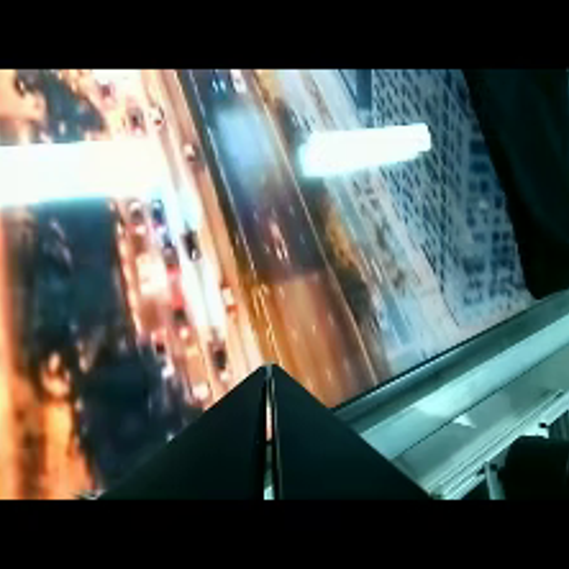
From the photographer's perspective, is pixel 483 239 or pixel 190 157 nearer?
pixel 190 157

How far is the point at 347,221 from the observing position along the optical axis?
598mm

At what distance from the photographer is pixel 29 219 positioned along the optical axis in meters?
0.39

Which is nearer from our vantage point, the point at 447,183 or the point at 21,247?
the point at 21,247

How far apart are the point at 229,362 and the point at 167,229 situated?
0.12m

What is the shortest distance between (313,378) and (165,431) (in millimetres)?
157

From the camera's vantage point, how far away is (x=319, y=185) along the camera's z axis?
574mm

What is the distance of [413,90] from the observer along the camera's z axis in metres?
0.68

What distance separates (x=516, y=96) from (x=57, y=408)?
67.8 cm

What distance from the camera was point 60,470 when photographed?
39.8 centimetres

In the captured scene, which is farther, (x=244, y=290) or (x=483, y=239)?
(x=483, y=239)

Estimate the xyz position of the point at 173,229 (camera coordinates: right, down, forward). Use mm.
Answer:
(-84, -42, 465)

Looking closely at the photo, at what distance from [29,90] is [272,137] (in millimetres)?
209

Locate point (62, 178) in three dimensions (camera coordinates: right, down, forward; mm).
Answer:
(-149, -72, 410)

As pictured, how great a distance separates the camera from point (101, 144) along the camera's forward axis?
430 mm

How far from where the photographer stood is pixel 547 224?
0.80 meters

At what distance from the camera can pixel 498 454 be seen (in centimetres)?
70.8

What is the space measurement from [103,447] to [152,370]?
6.3 cm

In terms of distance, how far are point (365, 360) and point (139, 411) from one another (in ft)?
0.81

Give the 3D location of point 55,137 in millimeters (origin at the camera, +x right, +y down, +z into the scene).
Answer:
(-153, -99, 408)

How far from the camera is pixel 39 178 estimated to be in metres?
0.40
